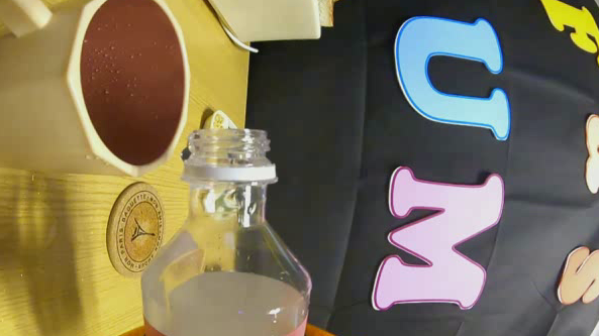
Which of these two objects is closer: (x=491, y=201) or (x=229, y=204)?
(x=229, y=204)

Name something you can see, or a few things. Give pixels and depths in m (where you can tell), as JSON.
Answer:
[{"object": "clear plastic bottle", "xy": [225, 288]}, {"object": "cream faceted cup", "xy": [62, 81], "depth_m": 0.069}, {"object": "small round wooden coaster", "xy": [134, 228], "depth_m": 0.237}]

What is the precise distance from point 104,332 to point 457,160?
70.8 cm

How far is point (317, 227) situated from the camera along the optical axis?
677 mm

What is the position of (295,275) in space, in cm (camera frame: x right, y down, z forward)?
(0.0, 4.1, 10.5)

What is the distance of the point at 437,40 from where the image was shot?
68.1 cm

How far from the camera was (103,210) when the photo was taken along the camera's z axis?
0.208 m

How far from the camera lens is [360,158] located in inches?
26.66

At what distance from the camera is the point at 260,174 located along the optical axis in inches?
3.93

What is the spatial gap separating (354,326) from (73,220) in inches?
26.84

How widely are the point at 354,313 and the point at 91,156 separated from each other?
72.3cm

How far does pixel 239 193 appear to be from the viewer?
0.099 meters

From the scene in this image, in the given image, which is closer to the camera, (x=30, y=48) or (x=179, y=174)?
(x=30, y=48)

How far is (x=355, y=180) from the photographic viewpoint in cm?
67.7

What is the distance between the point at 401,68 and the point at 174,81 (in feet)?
2.120

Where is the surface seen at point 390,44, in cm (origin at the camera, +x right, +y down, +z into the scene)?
(21.6, -31.6, 68.5)

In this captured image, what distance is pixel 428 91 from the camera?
0.678m

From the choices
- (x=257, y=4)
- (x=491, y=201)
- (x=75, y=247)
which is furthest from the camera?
(x=491, y=201)
